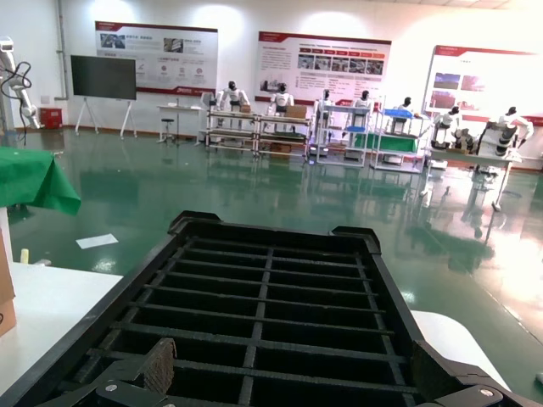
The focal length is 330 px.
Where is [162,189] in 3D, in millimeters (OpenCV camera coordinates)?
(-1316, -191, 3945)

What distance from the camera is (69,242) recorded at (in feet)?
8.037

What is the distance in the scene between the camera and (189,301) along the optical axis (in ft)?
1.379

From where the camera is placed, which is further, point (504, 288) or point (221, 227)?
point (504, 288)

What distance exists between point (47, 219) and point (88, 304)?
2791 millimetres

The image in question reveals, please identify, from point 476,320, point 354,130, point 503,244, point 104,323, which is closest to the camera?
point 104,323

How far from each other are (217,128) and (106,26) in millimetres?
3041

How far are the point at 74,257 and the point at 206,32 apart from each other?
17.644 ft

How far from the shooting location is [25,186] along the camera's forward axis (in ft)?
5.647

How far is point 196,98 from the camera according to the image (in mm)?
6547

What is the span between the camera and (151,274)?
44.3 centimetres

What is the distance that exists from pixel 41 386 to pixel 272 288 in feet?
0.874

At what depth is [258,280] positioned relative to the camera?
0.485 metres

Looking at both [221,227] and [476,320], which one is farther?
[476,320]

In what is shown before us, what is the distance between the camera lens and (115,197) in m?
3.514

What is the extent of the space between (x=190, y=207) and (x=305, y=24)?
14.624 feet

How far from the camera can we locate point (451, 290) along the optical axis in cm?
231.3

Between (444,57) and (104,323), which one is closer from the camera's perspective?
(104,323)

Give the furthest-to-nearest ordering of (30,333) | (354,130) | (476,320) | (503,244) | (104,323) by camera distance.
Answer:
(354,130), (503,244), (476,320), (30,333), (104,323)

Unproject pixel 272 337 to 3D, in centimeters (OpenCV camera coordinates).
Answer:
(-0.1, 15.0, 37.5)

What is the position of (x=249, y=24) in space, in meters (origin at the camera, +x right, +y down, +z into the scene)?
(-0.435, -3.374, 6.135)

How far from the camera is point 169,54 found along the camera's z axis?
6.405 metres

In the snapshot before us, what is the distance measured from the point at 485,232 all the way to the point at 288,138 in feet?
11.552
